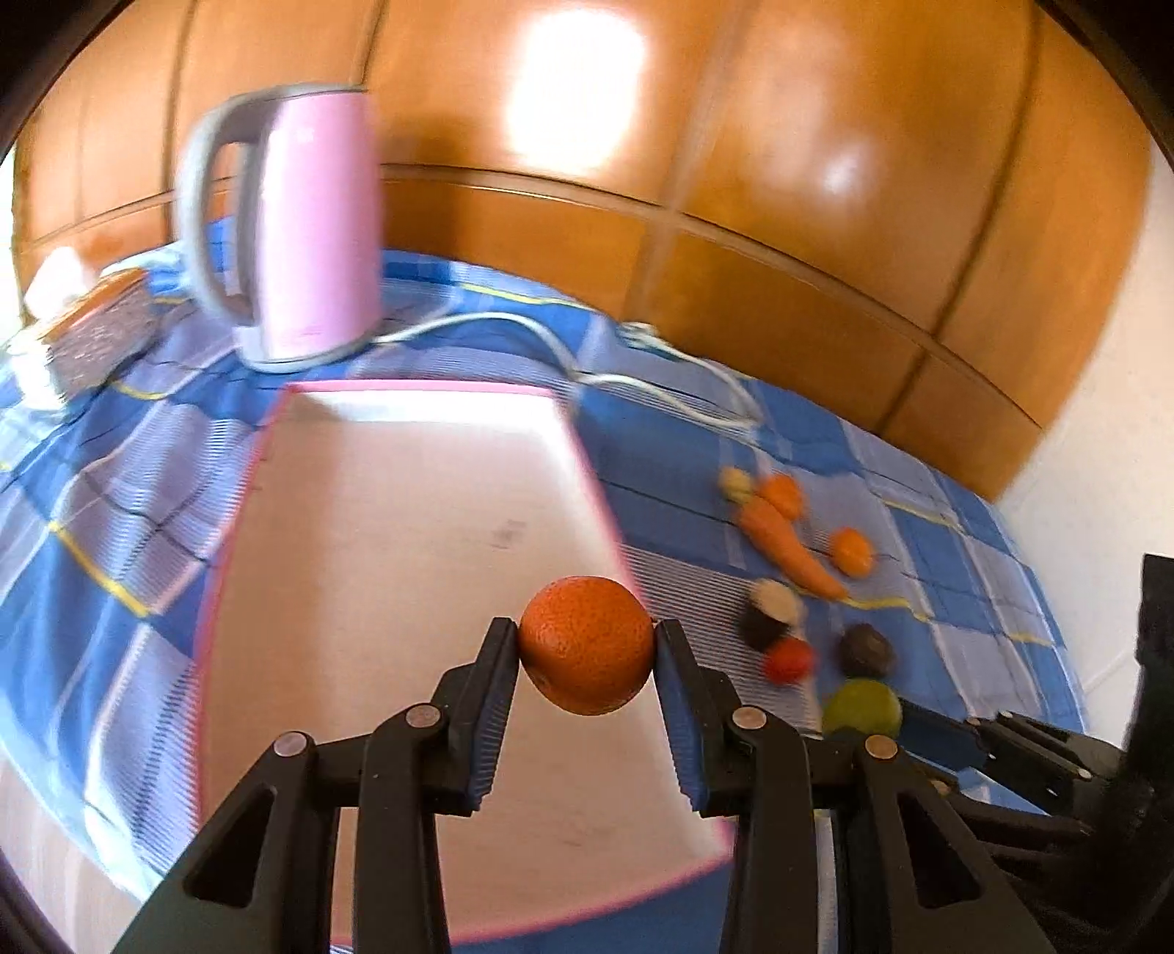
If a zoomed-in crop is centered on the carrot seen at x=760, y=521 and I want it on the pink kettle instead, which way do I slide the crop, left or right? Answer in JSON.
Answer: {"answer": "left"}
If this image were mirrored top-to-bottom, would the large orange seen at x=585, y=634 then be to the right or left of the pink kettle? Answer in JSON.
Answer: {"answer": "right"}
